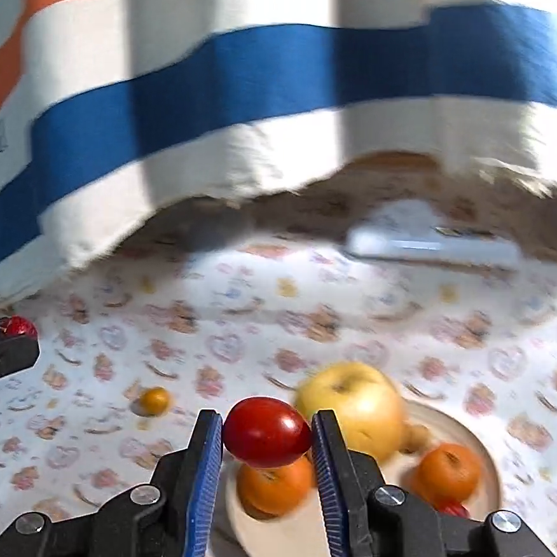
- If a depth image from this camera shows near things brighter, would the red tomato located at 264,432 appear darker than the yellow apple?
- no
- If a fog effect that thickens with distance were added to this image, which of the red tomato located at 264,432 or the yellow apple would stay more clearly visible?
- the red tomato
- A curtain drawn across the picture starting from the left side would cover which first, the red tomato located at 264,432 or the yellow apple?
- the red tomato
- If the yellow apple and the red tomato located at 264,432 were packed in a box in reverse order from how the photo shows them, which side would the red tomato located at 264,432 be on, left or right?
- right
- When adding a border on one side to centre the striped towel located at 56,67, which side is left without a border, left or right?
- right
